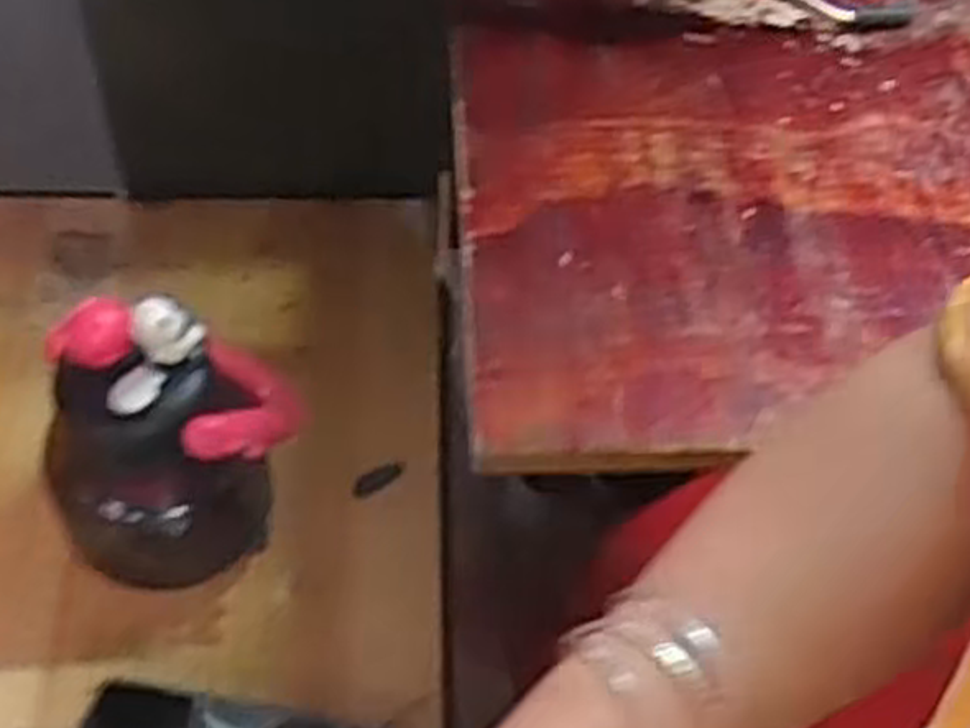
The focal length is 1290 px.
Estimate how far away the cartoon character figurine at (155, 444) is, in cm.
63.8
